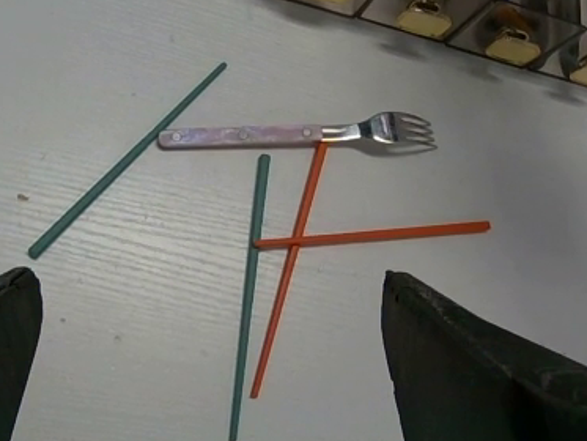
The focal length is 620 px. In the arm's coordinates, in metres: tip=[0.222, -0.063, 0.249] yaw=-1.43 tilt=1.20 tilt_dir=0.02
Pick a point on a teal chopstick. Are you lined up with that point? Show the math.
Teal chopstick: at (142, 145)
Going straight down, the gripper lands at: (104, 357)
Offset right in the image ≈ 0.015 m
Offset up in the image ≈ 0.137 m
Image right, in the arm's axes = (cos(yaw), sin(yaw)) = (cos(-1.43), sin(-1.43)) = (0.140, -0.990)
Image up, in the arm's axes = (-sin(yaw), cos(yaw)) = (0.990, 0.140)
Move = offset right × image right + offset up × image up = 0.015 × (0.140, -0.990) + 0.137 × (0.990, 0.140) = (0.138, 0.004) m
New position = tip + move = (0.222, -0.063) + (0.138, 0.004) = (0.360, -0.059) m
Length of the move = √(0.138² + 0.004²) = 0.138 m
Lined up (within 0.02 m)? 0.138 ≥ 0.02, so no
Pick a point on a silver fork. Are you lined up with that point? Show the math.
Silver fork: at (394, 129)
Going straight down, the gripper lands at: (104, 357)
Offset right in the image ≈ 0.201 m
Offset up in the image ≈ 0.169 m
Image right, in the arm's axes = (cos(yaw), sin(yaw)) = (cos(-1.43), sin(-1.43)) = (0.140, -0.990)
Image up, in the arm's axes = (-sin(yaw), cos(yaw)) = (0.990, 0.140)
Move = offset right × image right + offset up × image up = 0.201 × (0.140, -0.990) + 0.169 × (0.990, 0.140) = (0.195, -0.175) m
New position = tip + move = (0.222, -0.063) + (0.195, -0.175) = (0.417, -0.238) m
Length of the move = √(0.195² + (-0.175)²) = 0.262 m
Lined up (within 0.02 m)? 0.262 ≥ 0.02, so no
